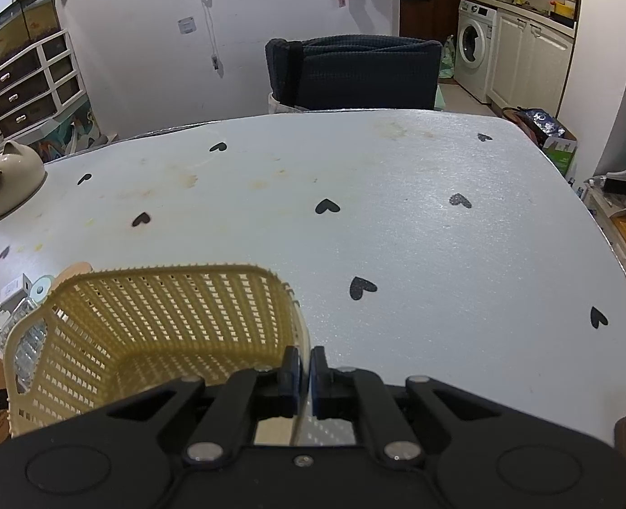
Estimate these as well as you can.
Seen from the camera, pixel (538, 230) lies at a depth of 334 millimetres.
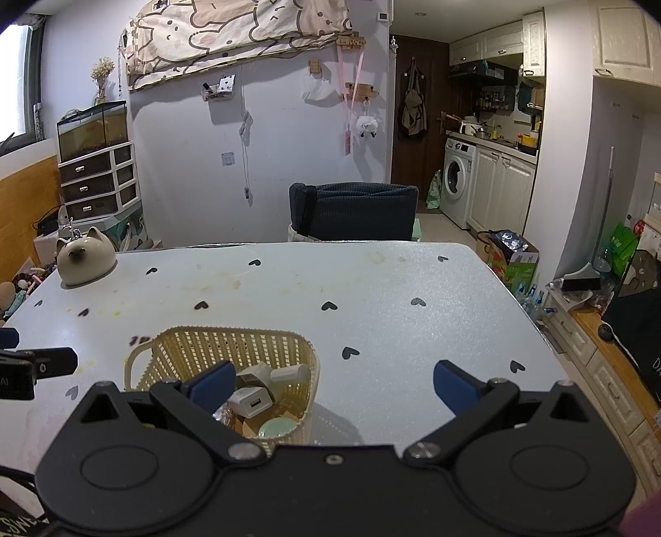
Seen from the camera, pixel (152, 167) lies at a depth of 1145 millimetres.
